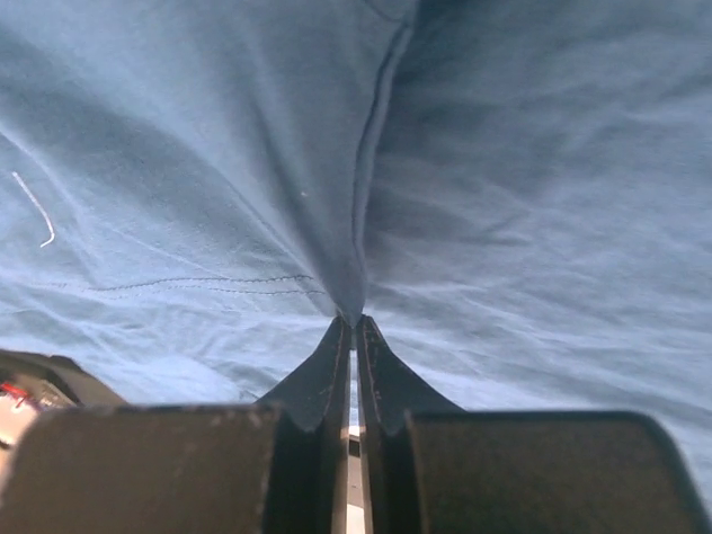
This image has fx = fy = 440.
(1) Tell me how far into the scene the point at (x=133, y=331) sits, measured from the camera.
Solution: Roughly 23.2 centimetres.
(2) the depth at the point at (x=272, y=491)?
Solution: Roughly 3.2 centimetres.
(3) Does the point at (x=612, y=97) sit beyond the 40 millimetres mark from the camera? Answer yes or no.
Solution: Yes.
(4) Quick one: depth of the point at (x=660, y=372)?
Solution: Roughly 15.0 centimetres.
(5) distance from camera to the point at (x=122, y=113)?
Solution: Roughly 12.5 centimetres.
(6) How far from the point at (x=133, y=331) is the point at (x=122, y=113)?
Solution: Roughly 14.2 centimetres.
